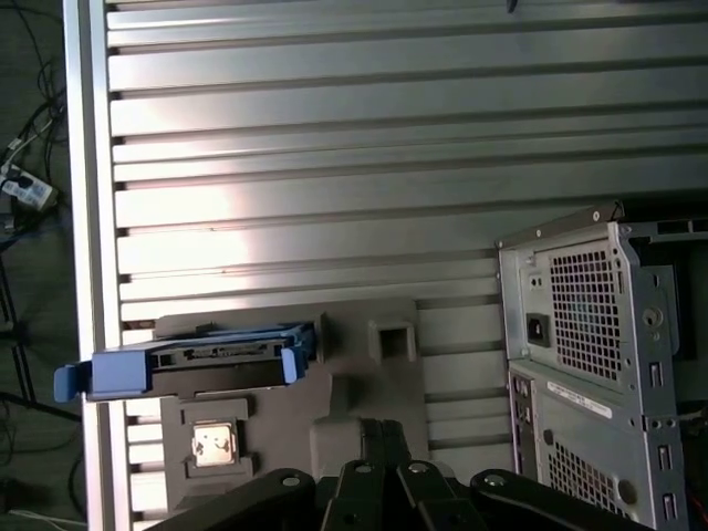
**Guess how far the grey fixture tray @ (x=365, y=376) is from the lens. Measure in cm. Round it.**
About 37cm.

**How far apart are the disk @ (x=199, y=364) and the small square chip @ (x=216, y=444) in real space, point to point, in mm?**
About 164mm.

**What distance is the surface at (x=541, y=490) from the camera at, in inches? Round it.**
About 4in.

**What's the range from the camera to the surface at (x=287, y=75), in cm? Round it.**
About 38cm.

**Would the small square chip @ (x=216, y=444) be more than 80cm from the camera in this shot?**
No.

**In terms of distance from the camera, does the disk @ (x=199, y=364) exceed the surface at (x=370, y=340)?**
No.

